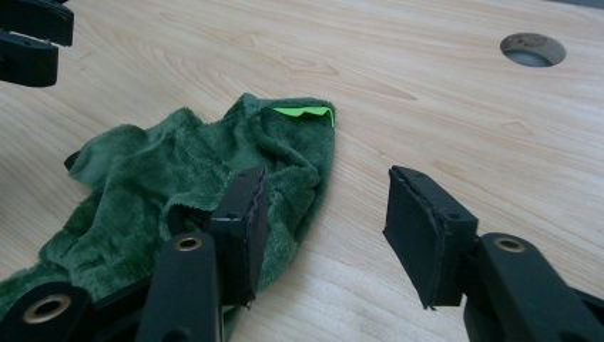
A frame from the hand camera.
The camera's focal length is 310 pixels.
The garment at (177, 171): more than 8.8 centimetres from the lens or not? Yep.
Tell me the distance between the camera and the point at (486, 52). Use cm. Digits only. 27.2
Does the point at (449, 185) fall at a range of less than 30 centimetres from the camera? Yep.
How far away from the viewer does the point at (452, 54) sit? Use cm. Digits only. 27.4
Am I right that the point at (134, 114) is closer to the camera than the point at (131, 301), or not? Nope.
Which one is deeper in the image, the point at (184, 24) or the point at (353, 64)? point at (184, 24)
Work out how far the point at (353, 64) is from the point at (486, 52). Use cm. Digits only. 11.6
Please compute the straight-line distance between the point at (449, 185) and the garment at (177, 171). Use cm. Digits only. 18.2
